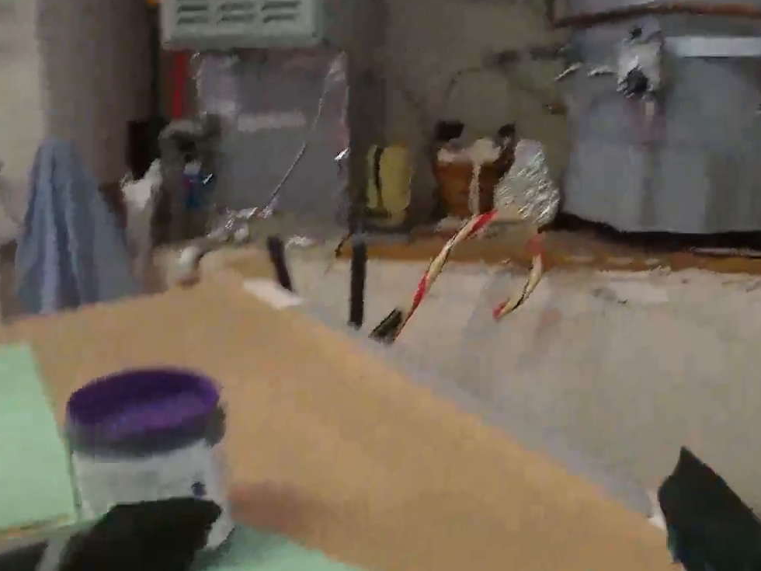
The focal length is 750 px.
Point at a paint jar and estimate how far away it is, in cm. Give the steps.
Location: (142, 430)
Edges: (73, 467), (221, 455)
Size in pixels = √((221 − 73)² + (467 − 455)²) = 148 px
Real size ≈ 6.4 cm
Distance = focal length × real size ÷ size in pixels = 750 × 6.4 ÷ 148 = 32.4 cm
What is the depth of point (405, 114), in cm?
227.5
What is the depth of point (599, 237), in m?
1.785
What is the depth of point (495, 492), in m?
0.411
